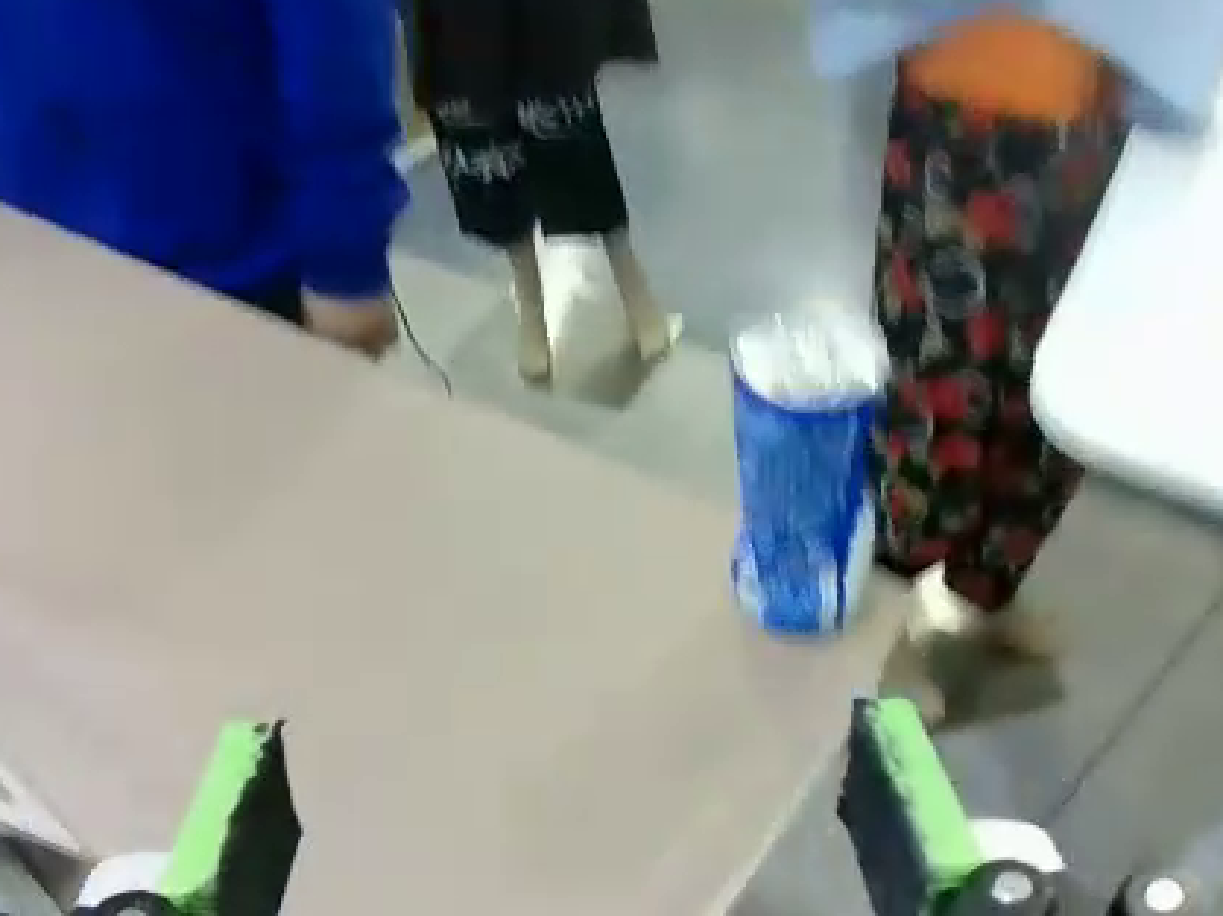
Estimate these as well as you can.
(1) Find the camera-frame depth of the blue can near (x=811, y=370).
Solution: 0.327 m
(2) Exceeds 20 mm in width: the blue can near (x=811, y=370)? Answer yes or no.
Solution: yes
